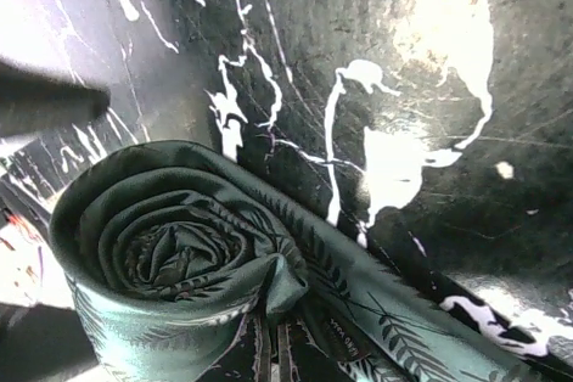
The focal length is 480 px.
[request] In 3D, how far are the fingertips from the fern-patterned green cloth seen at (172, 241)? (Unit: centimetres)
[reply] ~3.9 cm
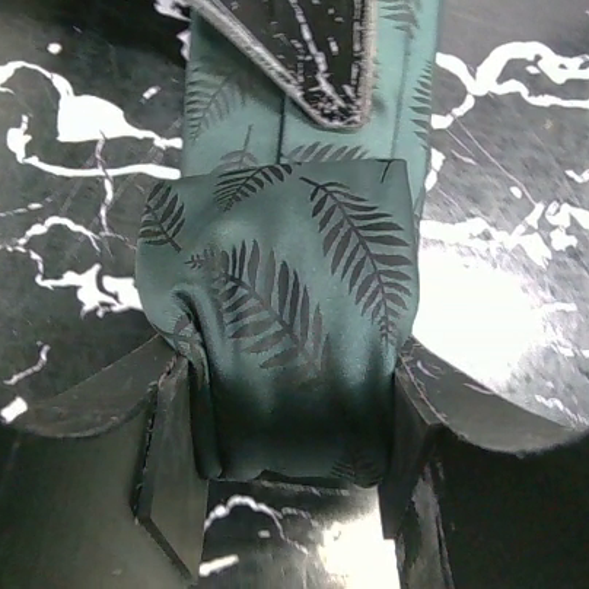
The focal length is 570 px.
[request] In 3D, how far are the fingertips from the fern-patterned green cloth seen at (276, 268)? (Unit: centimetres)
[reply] ~3.8 cm
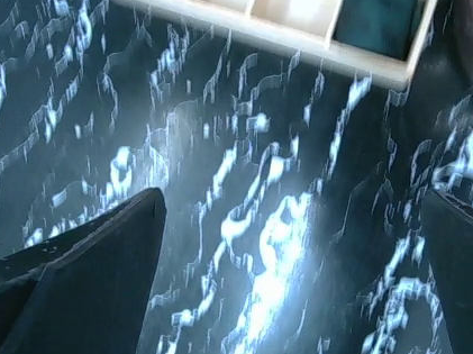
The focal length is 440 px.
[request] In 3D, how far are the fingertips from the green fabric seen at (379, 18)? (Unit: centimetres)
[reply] ~26.4 cm
